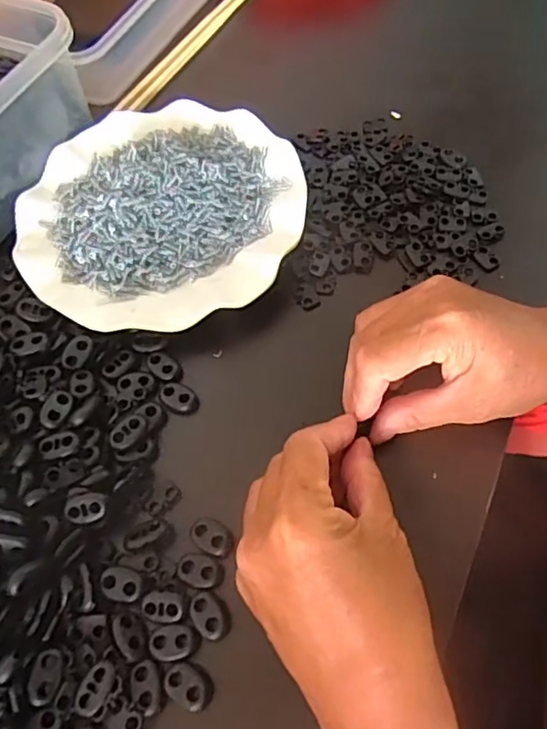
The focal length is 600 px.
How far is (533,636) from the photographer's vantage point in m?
0.412

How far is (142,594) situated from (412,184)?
292 millimetres

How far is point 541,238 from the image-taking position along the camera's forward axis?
0.367 meters

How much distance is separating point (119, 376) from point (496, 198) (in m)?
0.267

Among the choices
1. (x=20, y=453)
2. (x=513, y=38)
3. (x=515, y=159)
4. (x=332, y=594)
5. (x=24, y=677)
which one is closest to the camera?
(x=332, y=594)

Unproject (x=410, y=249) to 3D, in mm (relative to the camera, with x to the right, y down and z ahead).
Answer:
(89, -76, 375)

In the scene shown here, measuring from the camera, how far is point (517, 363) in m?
0.280

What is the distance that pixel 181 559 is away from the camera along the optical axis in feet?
1.039

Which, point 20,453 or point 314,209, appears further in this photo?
point 314,209

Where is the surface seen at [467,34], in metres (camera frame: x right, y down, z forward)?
(0.171, -0.293, 0.484)

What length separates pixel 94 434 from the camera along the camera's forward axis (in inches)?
13.52

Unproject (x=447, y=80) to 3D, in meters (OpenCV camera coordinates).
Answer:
(0.145, -0.238, 0.463)

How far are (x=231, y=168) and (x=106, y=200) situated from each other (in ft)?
0.277

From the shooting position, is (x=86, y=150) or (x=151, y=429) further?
(x=86, y=150)

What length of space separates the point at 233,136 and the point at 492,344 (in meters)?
0.250

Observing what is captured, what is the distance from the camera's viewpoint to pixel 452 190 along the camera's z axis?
39.1 centimetres

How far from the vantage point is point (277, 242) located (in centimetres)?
37.6

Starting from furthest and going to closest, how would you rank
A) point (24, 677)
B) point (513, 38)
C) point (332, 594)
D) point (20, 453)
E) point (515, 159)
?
1. point (513, 38)
2. point (515, 159)
3. point (20, 453)
4. point (24, 677)
5. point (332, 594)

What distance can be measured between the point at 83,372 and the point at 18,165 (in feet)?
0.526

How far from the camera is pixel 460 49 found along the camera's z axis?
0.473 meters

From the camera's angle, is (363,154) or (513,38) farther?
(513,38)

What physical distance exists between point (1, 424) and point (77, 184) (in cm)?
17.3

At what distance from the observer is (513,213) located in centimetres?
37.7
